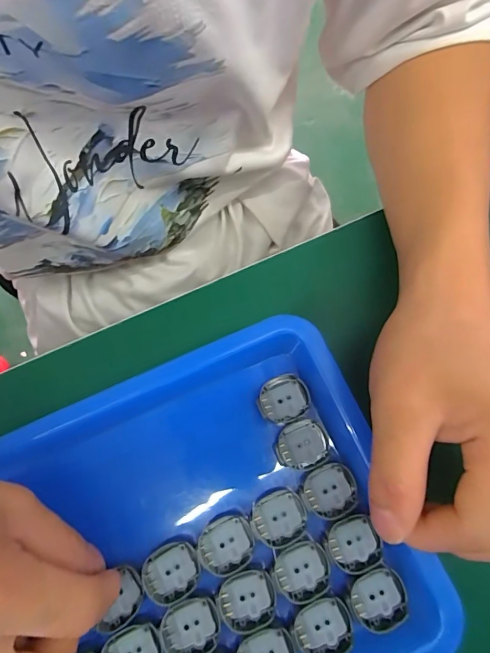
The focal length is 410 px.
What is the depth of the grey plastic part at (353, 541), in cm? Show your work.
Edges: (341, 520), (366, 570)
Actual size ≈ 2.8 cm
Size in the image = √((366 − 341)² + (570 − 520)²) = 56 px
Distance = focal length × actual size ÷ size in the image = 410 × 2.8 ÷ 56 = 20.5 cm
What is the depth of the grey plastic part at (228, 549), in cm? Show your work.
Edges: (225, 515), (225, 576)
Actual size ≈ 3.1 cm
Size in the image = 576 − 515 = 61 px
Distance = focal length × actual size ÷ size in the image = 410 × 3.1 ÷ 61 = 20.8 cm
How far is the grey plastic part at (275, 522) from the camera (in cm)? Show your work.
Edges: (279, 489), (279, 548)
Actual size ≈ 3.0 cm
Size in the image = 548 − 489 = 59 px
Distance = focal length × actual size ÷ size in the image = 410 × 3.0 ÷ 59 = 20.8 cm
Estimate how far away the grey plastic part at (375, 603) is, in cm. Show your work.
Edges: (378, 567), (378, 633)
Actual size ≈ 3.2 cm
Size in the image = 633 − 567 = 66 px
Distance = focal length × actual size ÷ size in the image = 410 × 3.2 ÷ 66 = 19.9 cm
